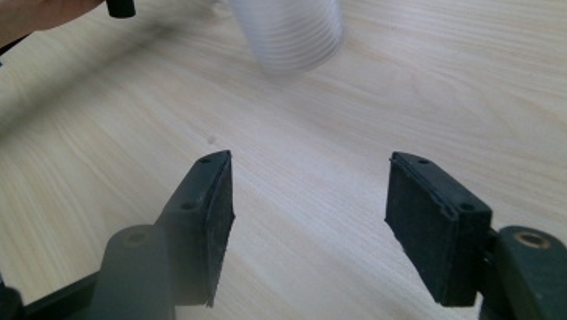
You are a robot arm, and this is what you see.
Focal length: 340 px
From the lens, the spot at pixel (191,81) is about 10.7 inches away.
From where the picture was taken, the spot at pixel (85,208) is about 9.0 inches away.
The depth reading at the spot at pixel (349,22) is 10.0 inches.
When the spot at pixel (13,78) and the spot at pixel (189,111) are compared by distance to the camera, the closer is the spot at pixel (189,111).
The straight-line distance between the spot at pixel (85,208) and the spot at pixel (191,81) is 4.8 inches.
